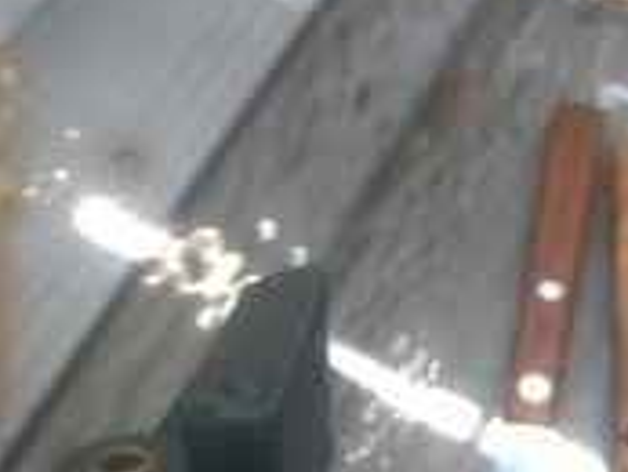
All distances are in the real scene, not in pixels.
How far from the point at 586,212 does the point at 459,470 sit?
0.079 meters

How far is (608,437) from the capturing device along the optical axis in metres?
0.197

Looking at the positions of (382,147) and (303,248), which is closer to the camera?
(303,248)

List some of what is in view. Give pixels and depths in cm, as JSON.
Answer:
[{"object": "knife", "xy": [546, 274], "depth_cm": 20.8}]

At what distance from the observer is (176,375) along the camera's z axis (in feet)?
0.614

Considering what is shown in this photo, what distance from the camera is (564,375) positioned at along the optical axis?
20.0cm

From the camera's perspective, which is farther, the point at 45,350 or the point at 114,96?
the point at 114,96

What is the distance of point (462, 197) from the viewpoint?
8.73 inches

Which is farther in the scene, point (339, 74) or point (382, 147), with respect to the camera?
point (382, 147)

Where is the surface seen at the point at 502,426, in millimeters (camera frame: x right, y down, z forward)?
(50, 51, 204)

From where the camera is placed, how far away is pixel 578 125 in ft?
0.734

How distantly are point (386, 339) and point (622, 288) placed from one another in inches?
2.62

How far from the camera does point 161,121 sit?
272mm

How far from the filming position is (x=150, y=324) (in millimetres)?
169

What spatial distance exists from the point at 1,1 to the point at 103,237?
4.08 inches

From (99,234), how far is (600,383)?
15.8cm

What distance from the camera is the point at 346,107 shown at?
211mm

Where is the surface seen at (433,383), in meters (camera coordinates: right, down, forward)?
(0.033, 0.040, 0.213)
